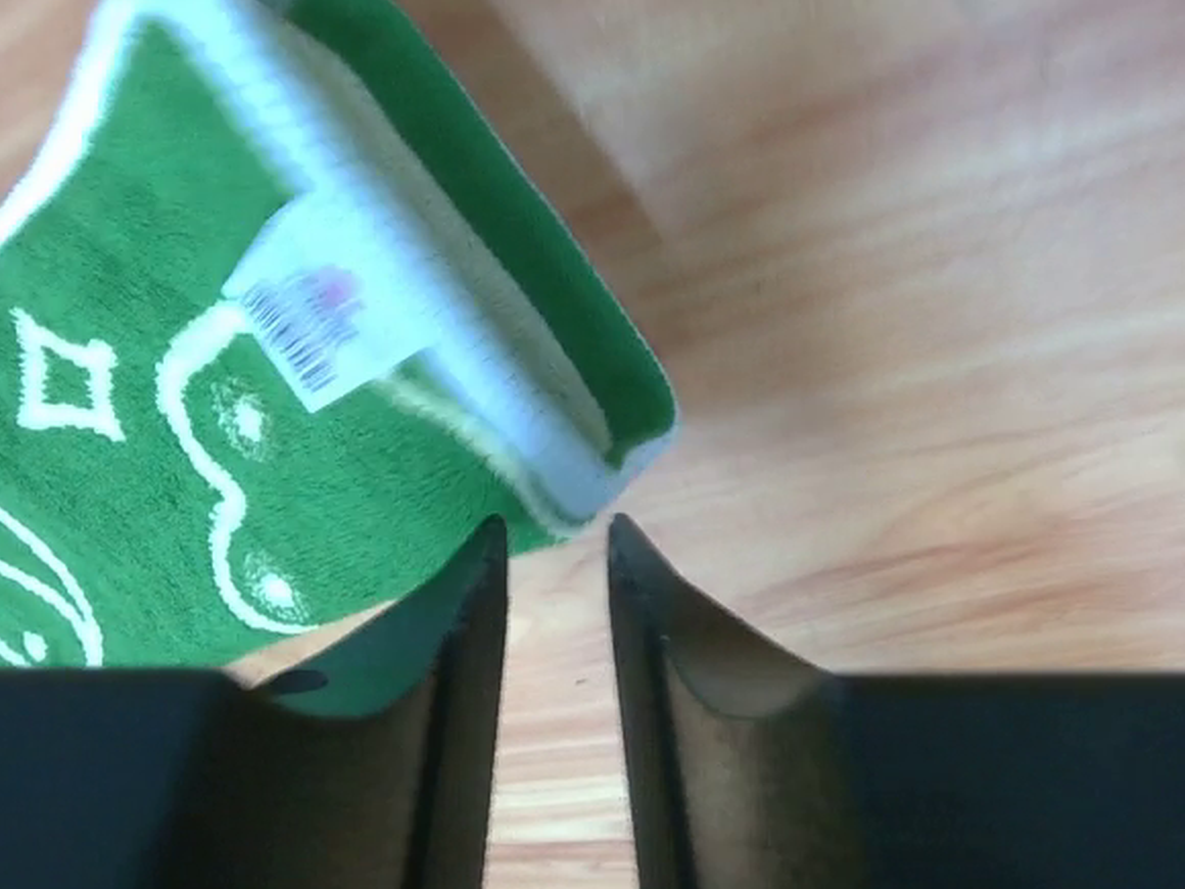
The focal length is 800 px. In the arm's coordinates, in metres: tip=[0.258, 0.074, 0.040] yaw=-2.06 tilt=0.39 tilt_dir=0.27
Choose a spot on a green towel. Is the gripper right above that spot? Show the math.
Green towel: pixel (274, 330)
Spot straight below the gripper: (557, 542)
Gap right in the image ≈ -0.052 m
Gap up in the image ≈ 0.037 m
Image right, in the arm's axes = (cos(yaw), sin(yaw)) = (cos(-2.06), sin(-2.06)) = (-0.470, -0.883)
Image up, in the arm's axes = (-sin(yaw), cos(yaw)) = (0.883, -0.470)
Move = gap right × image right + gap up × image up = -0.052 × (-0.470, -0.883) + 0.037 × (0.883, -0.470) = (0.057, 0.029) m
New position = tip + move = (0.258, 0.074) + (0.057, 0.029) = (0.315, 0.103) m
Length of the move = √(0.057² + 0.029²) = 0.064 m
Lined up (within 0.02 m)? 0.064 ≥ 0.02, so no
